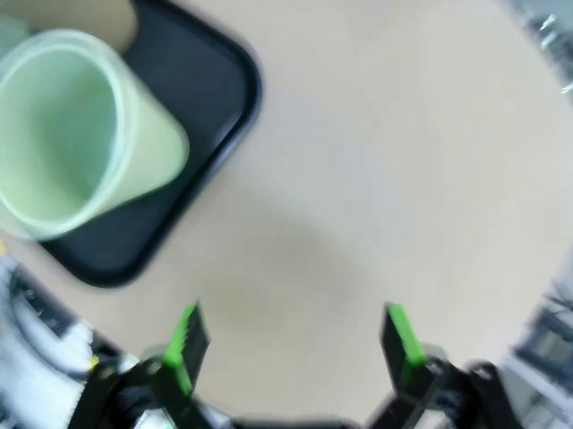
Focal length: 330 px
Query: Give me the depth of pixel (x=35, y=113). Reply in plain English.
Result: From where the picture was taken, pixel (x=35, y=113) is about 12.7 cm away.
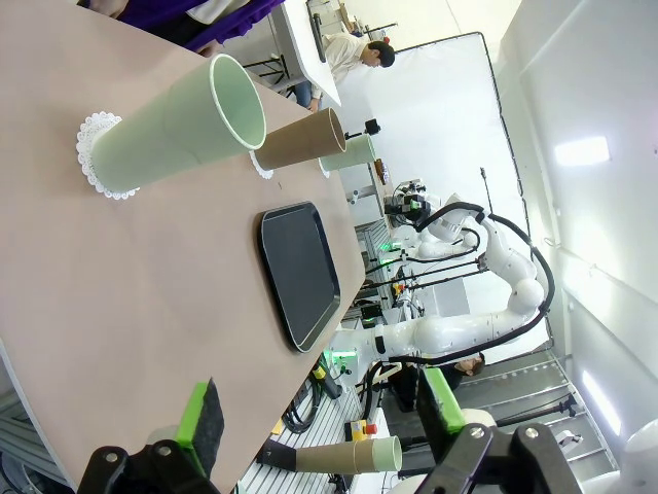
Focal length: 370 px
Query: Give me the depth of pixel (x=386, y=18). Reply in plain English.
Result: From where the picture was taken, pixel (x=386, y=18) is about 338.4 cm away.
